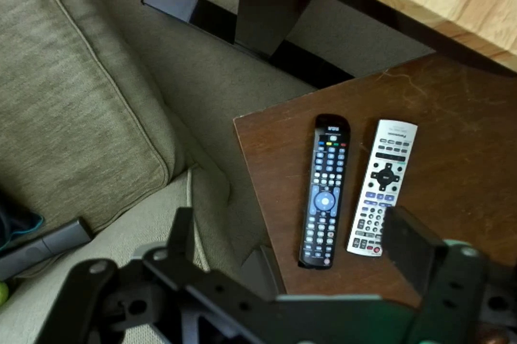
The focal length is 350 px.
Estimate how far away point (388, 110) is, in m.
0.489
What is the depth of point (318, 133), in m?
0.471
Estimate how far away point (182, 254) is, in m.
0.120
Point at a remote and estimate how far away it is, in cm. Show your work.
Position in the image: (395, 134)
Opposite edges: (363, 255), (399, 120)
Size in pixels = √((399 − 363)² + (255 − 120)²) = 140 px
True size ≈ 19.3 cm
Depth = focal length × true size / size in pixels = 350 × 19.3 / 140 = 48.2 cm
